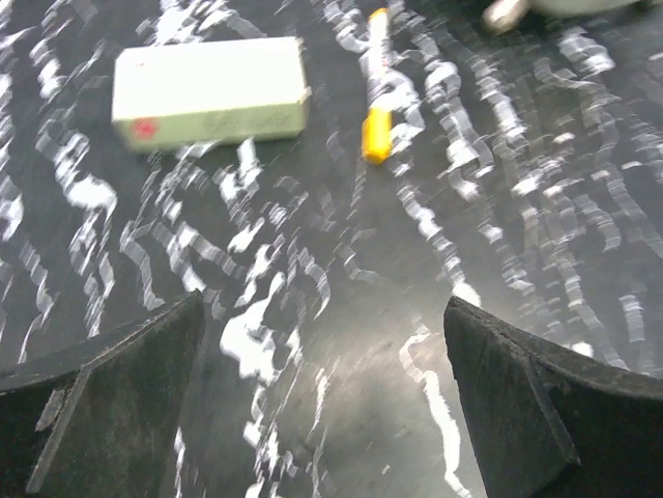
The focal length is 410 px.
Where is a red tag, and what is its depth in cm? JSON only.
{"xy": [143, 127], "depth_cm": 24.7}
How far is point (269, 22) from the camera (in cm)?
32.5
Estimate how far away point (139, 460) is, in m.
0.10
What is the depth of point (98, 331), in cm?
21.9
